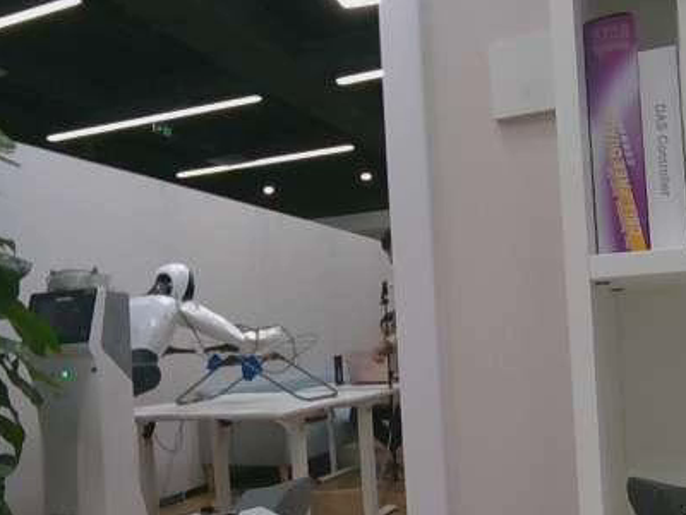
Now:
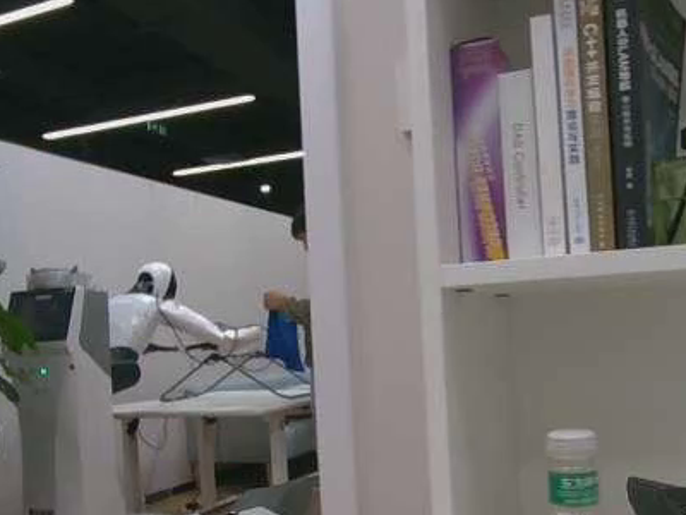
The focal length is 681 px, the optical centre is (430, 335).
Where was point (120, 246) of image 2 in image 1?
[133, 247]
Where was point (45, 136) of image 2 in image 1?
[49, 138]
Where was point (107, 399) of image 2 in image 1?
[129, 402]
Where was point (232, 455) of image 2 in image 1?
[247, 458]
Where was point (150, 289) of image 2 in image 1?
[168, 290]
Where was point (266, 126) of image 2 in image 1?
[270, 126]
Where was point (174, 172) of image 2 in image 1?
[178, 173]
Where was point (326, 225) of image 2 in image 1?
[413, 218]
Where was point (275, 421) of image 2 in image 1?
[294, 423]
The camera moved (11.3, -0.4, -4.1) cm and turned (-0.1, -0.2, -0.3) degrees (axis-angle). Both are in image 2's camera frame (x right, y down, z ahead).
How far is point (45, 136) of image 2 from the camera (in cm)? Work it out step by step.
Match in image 1: (49, 138)
Lens distortion: small
Without the rotation = (49, 138) rotated by (0.1, 0.2, 0.3) degrees = (53, 135)
Disparity in x = 53 - 45 = 8 px, too small to triangulate
Depth ~ 707.9 cm
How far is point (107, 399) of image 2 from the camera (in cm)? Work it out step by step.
Match in image 1: (129, 402)
Lens distortion: small
Without the rotation = (129, 402) rotated by (0.1, 0.2, 0.3) degrees = (132, 399)
Disparity in x = 132 - 107 = 25 px
Pixels from centre = 132 - 430 = -298 px
Depth = (focal length * move right - pixels from centre * move ahead) / disparity = (681 * 11.3 - (-298) * (-4.1)) / 25 = (7695.3 - 1221.8) / 25 = 6473.5 / 25 = 258.9 cm
